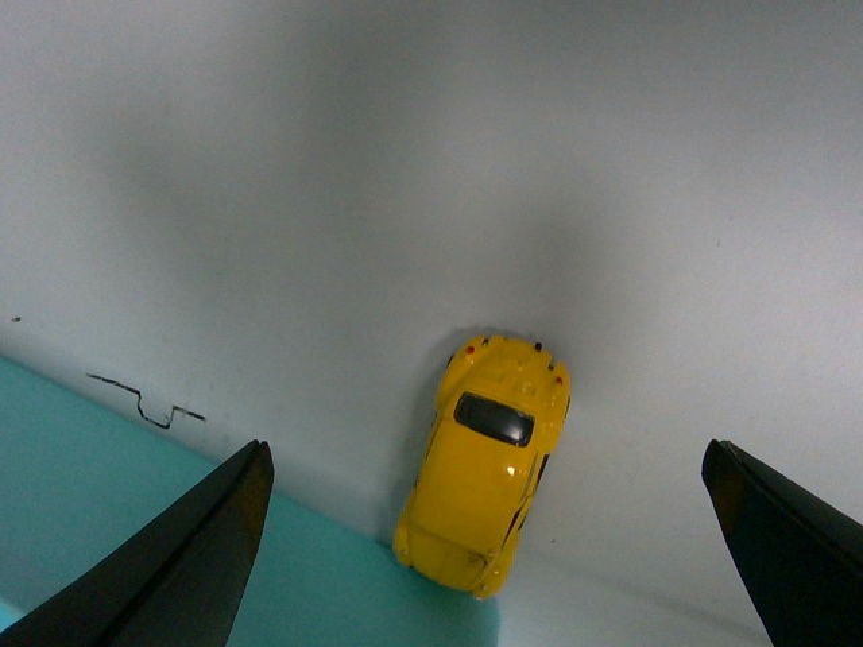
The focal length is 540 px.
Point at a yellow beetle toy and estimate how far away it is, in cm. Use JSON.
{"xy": [488, 463], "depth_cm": 16.8}
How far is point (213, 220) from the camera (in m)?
0.223
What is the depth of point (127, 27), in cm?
21.3
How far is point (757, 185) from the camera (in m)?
0.162
